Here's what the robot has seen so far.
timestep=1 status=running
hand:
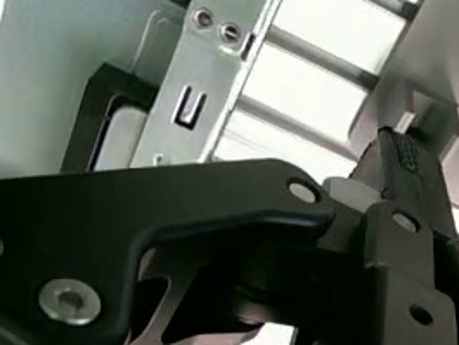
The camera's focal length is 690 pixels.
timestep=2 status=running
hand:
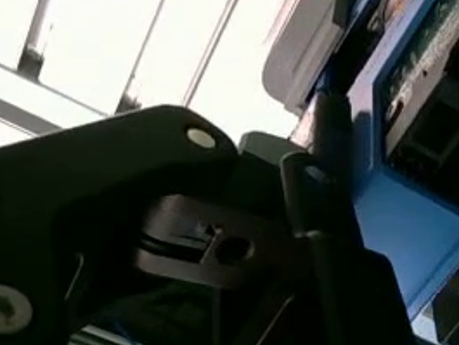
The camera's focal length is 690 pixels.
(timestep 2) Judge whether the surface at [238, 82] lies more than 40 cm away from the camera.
No
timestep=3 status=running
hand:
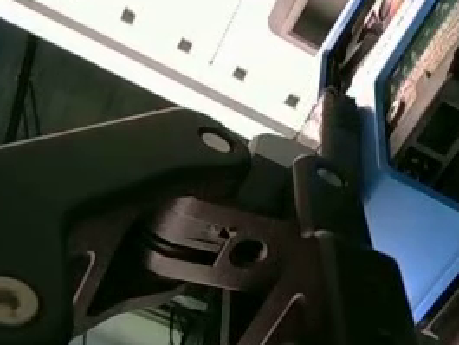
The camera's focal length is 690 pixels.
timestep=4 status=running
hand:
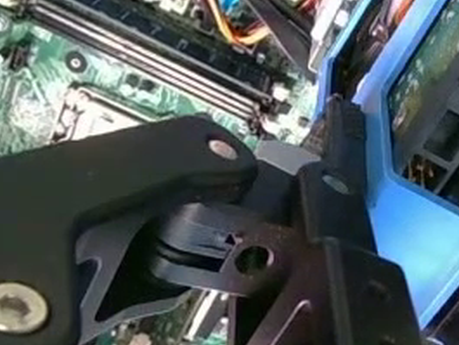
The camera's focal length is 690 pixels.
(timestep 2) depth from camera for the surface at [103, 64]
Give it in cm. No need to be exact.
~28 cm
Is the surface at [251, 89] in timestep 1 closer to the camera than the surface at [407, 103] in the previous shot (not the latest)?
No
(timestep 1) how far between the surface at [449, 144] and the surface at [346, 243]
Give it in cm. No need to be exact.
~21 cm
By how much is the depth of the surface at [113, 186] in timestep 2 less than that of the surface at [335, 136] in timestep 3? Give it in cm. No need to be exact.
5 cm
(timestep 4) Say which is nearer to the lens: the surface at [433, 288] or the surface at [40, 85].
The surface at [433, 288]
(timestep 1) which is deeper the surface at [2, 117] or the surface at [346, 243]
The surface at [2, 117]
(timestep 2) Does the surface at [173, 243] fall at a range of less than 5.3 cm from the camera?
No
